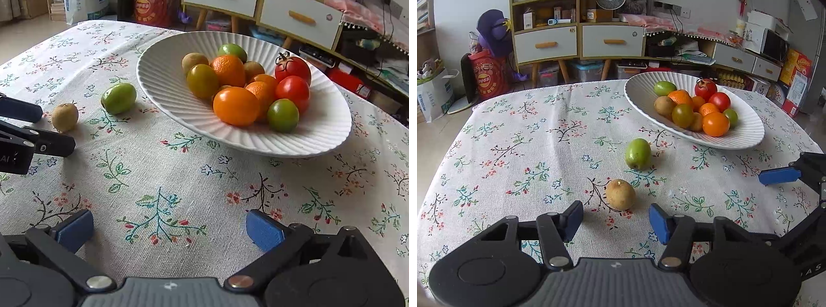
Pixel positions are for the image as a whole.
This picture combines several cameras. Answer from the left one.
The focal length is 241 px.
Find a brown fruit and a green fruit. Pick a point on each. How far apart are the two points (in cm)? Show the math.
Brown fruit: at (64, 117), depth ≈ 19.3 cm
Green fruit: at (119, 98), depth ≈ 20.9 cm
Offset in the image plane ≈ 5.0 cm
Depth offset = 20.9 - 19.3 = 1.6 cm
Straight-line distance = sqrt(offset in the image plane^2 + depth offset^2) = sqrt(5.0^2 + 1.6^2) = 5.2 cm
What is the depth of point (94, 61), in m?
0.288
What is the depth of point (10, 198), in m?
0.155
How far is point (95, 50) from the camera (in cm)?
32.4
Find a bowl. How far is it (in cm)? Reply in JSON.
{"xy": [172, 98], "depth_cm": 18.6}
